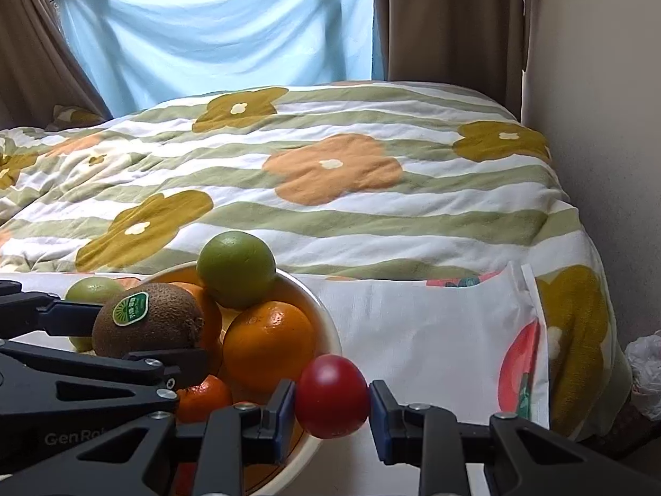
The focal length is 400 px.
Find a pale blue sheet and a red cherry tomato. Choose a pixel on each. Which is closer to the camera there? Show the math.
Pale blue sheet: at (151, 37), depth ≈ 122.2 cm
Red cherry tomato: at (333, 401), depth ≈ 12.8 cm
Compare the depths: 12.8 < 122.2
Closer to the camera: red cherry tomato
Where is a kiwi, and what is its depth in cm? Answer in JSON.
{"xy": [151, 315], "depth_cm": 16.8}
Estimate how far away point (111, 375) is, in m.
0.12
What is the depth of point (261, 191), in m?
0.73
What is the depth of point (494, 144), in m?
0.78
